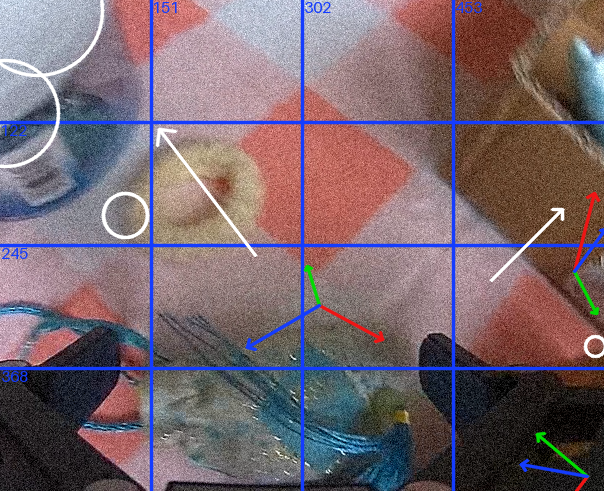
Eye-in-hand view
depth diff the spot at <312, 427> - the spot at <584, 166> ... 3 centimetres
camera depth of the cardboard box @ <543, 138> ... 14 centimetres
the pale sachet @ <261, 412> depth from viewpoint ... 16 centimetres
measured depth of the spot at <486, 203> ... 18 centimetres
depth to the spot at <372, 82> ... 21 centimetres
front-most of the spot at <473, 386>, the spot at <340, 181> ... the spot at <473, 386>
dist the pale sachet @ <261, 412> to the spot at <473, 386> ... 8 centimetres
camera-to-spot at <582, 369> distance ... 15 centimetres
